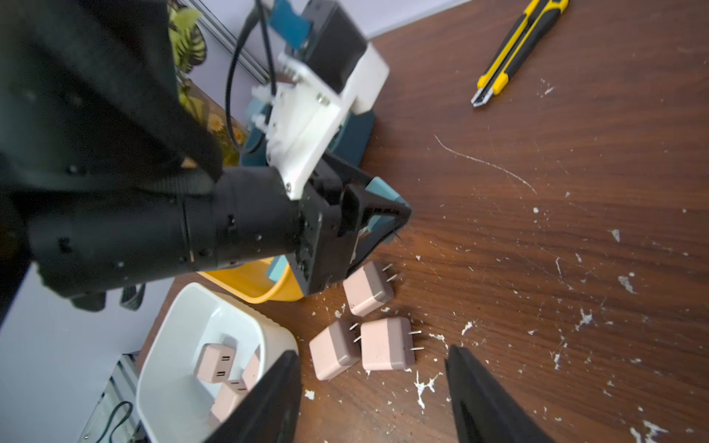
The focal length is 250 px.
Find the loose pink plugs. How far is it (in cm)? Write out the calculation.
Location: (387, 343)
Edge pixels: (361, 345), (412, 342)
Apparent span = sqrt((412 - 361)^2 + (345 - 342)^2) = 51 px
Actual span ≈ 5.0 cm
Distance from the camera = focal length * actual span / apparent span = 250 * 5.0 / 51 = 24.5 cm
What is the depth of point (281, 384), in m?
0.079
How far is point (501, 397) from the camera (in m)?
0.067
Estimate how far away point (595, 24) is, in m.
0.284
